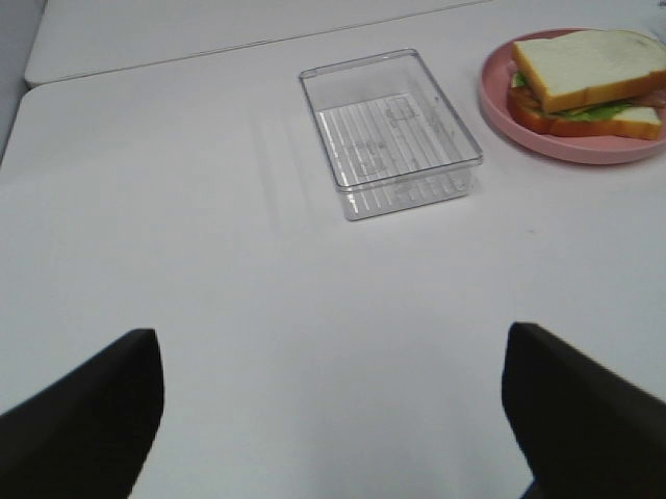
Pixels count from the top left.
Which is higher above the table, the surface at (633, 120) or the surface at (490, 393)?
the surface at (633, 120)
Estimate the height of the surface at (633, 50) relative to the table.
about 2.3 inches
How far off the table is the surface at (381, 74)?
about 1.1 inches
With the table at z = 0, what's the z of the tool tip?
about 9.7 inches
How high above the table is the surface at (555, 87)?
about 2.2 inches
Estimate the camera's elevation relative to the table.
about 14.1 inches
